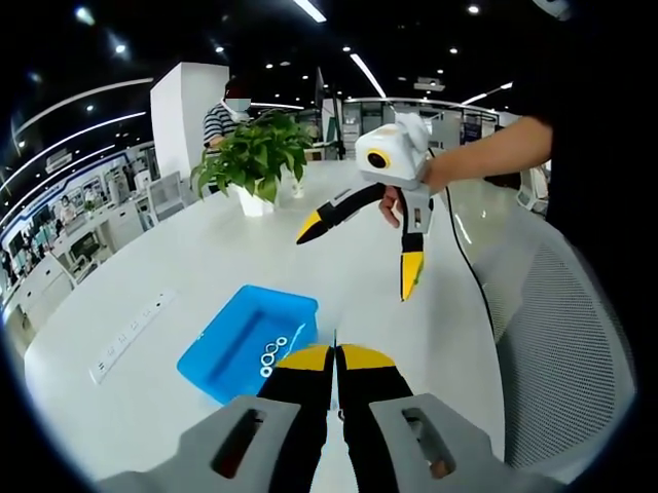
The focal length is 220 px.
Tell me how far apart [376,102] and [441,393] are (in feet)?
22.103

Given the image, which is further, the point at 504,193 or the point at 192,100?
the point at 504,193

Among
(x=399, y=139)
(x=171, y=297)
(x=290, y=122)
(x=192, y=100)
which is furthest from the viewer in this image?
(x=192, y=100)

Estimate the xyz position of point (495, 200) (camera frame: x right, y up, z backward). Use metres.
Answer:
(3.067, 0.873, -3.204)

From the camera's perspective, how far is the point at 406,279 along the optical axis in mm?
217

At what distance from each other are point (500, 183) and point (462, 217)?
265.0 cm

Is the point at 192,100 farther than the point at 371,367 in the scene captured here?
Yes

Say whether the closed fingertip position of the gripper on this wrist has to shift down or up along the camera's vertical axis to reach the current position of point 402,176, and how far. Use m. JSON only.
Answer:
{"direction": "up", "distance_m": 0.136}

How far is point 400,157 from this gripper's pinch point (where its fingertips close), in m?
0.186

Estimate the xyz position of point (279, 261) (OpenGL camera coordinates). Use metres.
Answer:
(-0.114, -0.031, -0.451)

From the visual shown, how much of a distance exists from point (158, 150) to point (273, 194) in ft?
11.516

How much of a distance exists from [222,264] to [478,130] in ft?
21.546

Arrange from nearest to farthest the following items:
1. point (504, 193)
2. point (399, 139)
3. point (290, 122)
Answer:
1. point (399, 139)
2. point (290, 122)
3. point (504, 193)

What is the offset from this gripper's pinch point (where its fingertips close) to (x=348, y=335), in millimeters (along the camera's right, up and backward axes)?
(17, -62, -164)

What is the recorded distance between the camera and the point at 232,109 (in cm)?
118.5

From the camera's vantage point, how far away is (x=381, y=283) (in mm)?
367

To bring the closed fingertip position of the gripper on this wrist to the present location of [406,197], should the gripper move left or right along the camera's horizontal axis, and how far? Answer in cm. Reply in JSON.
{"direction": "right", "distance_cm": 8.2}

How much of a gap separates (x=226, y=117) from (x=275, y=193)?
3.709 ft

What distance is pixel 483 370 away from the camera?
0.193 meters

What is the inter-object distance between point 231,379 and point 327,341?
0.139 m

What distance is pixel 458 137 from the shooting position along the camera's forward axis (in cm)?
467.3

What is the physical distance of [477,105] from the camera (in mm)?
4104

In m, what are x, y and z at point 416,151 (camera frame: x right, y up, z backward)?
(0.093, 0.106, -0.212)

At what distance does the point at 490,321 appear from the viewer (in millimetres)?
256

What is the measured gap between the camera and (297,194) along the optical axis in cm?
83.2

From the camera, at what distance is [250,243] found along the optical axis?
0.531 meters
